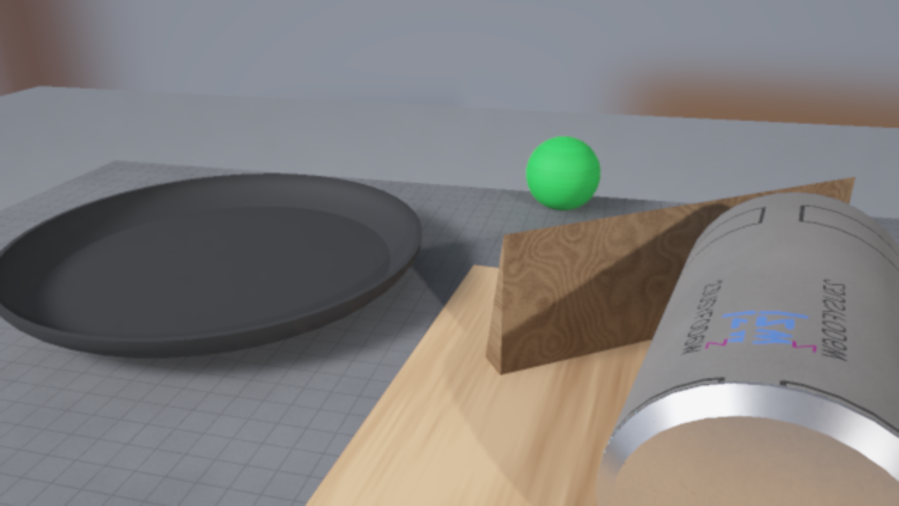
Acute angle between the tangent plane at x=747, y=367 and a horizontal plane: 12°
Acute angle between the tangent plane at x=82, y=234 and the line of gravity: 53°
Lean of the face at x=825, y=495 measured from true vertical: 0°
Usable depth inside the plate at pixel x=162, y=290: 1.4 centimeters
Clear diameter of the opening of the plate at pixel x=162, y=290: 17.4 centimeters
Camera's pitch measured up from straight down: 66°
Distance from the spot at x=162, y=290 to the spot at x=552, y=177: 19.4 centimeters
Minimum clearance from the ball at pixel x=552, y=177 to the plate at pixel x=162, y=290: 7.2 centimeters
